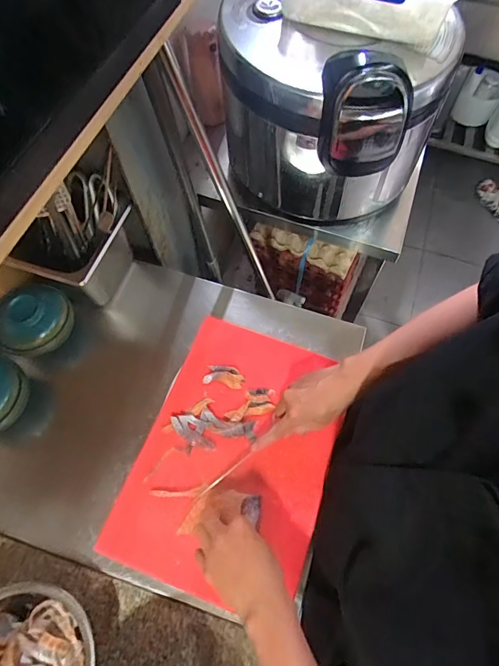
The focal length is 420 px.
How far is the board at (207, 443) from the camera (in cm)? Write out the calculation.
Edges: (293, 344), (186, 594)
Actual size ≈ 41.7 cm
Size in the image = √((293 - 186)² + (594 - 344)²) = 272 px
Depth = focal length × actual size / size in the image = 420 × 41.7 / 272 = 64.4 cm
